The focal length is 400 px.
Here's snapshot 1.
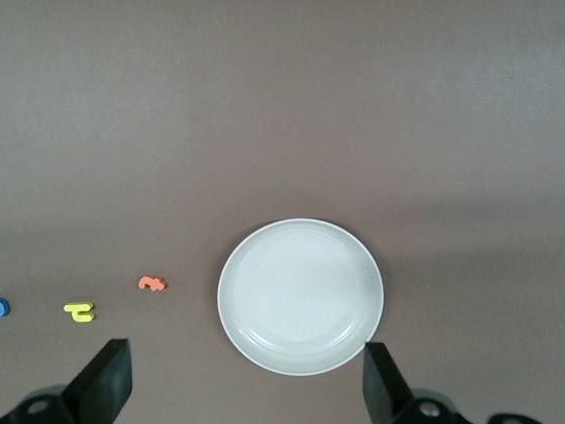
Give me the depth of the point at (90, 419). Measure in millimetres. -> Around 117 millimetres
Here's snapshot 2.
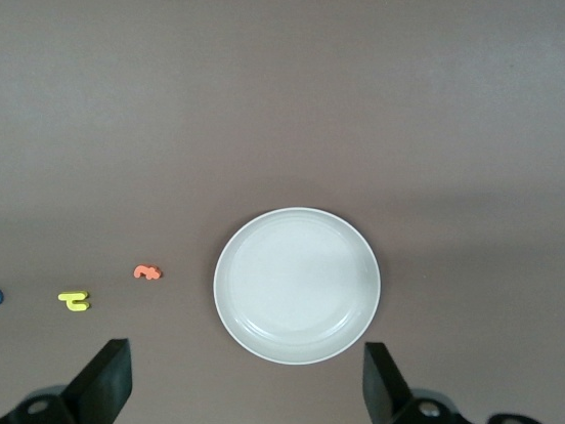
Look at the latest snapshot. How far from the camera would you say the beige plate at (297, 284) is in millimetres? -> Around 492 millimetres
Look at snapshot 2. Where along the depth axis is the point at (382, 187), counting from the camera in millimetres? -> Around 475 millimetres
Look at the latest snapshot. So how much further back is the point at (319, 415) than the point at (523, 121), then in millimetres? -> Around 69 millimetres
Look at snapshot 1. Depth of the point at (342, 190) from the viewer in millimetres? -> Around 477 millimetres
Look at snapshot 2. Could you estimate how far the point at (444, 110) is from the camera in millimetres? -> Around 459 millimetres
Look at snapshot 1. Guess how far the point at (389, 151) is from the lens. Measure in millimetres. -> Around 469 millimetres
